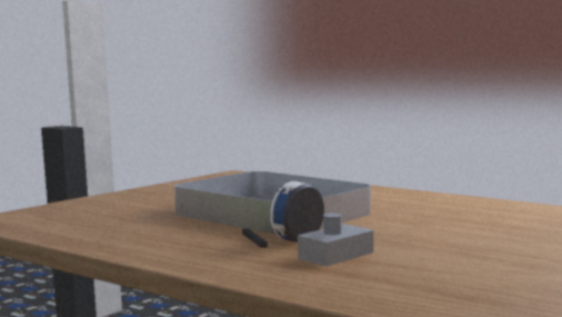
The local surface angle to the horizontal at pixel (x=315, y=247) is 90°.
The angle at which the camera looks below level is 7°.
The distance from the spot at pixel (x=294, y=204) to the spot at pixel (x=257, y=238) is 76 millimetres.
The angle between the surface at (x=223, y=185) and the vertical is 0°.
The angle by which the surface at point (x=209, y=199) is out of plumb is 0°.
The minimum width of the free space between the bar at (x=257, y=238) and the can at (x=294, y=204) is 18 millimetres.
